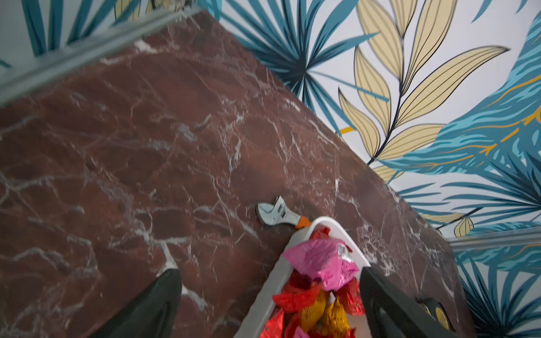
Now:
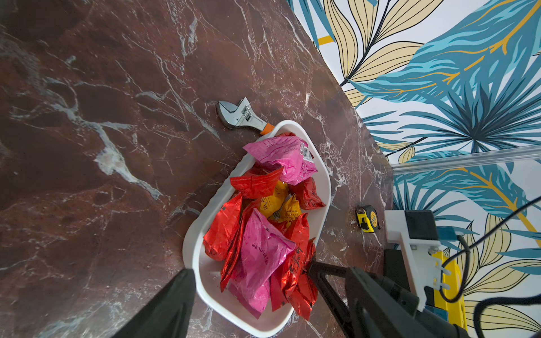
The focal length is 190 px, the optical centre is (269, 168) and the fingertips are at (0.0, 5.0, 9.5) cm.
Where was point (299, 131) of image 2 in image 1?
[333, 226]
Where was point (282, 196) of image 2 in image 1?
[323, 299]
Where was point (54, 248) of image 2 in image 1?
out of view
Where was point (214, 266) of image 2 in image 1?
out of view
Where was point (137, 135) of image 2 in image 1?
[191, 247]
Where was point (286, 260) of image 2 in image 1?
out of view
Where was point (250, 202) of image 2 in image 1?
[292, 317]
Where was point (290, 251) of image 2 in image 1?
out of view
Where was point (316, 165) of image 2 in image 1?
[357, 260]
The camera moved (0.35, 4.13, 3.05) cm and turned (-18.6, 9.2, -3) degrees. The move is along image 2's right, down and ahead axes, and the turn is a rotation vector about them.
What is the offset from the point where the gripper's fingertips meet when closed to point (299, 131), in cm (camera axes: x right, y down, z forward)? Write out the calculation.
Match in image 1: (333, 226)
Lens distortion: small, but non-square pixels can throw off triangulation
Depth: about 30.0 cm
Right of the camera: about 4.6 cm
Down from the camera: about -5.4 cm
Offset = (right, down, depth) - fingertips = (4.6, -5.4, 30.0) - (0.0, 5.0, 9.5) = (4.6, -10.4, 20.5) cm
If I closed now, would that point be between the fingertips? no
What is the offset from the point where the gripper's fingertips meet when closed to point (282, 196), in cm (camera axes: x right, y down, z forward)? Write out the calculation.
Match in image 1: (323, 299)
Lens distortion: small, but non-square pixels can throw off triangulation
Depth: about 29.4 cm
Right of the camera: about 2.0 cm
Down from the camera: about 4.1 cm
Offset = (right, down, depth) - fingertips = (2.0, 4.1, 29.4) - (0.0, 5.0, 9.5) = (2.0, -0.9, 19.9) cm
If I closed now, would that point be between the fingertips? no
